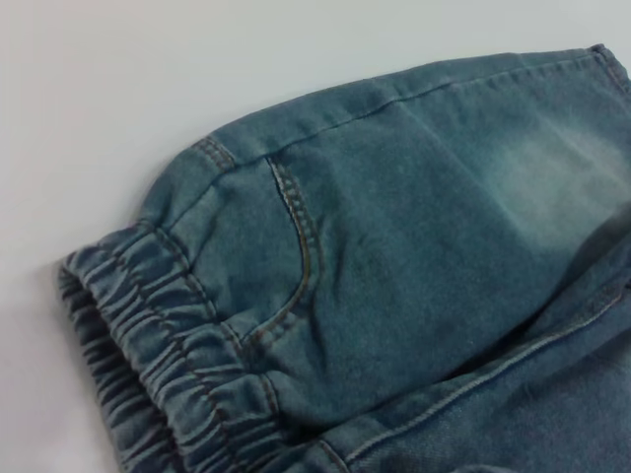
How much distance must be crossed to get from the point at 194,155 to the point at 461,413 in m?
0.189

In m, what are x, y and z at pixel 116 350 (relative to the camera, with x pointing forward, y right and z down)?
(0.262, -0.083, 0.048)

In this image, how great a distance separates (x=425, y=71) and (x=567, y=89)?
148mm

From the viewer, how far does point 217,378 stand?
26.1cm

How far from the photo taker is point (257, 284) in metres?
0.299

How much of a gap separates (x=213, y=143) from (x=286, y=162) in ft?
0.141

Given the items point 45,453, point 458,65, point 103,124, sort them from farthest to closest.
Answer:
point 458,65, point 103,124, point 45,453

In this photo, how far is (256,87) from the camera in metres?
0.372

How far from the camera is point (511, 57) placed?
1.642 ft

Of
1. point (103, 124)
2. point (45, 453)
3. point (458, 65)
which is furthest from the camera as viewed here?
point (458, 65)

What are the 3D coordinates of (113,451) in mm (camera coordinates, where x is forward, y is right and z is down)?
(250, -80, 88)

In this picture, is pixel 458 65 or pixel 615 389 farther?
pixel 458 65

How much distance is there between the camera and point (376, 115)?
0.397 meters

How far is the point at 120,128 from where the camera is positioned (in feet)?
1.046

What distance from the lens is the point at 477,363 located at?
12.88 inches

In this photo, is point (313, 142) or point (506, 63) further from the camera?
point (506, 63)

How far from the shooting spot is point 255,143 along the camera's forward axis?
1.127 ft

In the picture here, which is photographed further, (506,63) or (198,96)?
(506,63)

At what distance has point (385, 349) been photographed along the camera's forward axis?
30.6cm

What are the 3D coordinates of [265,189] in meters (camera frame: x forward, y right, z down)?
(0.330, -0.024, -0.027)

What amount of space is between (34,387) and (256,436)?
0.306 ft

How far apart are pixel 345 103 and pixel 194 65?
9.9cm

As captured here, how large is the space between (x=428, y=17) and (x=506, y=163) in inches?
5.71
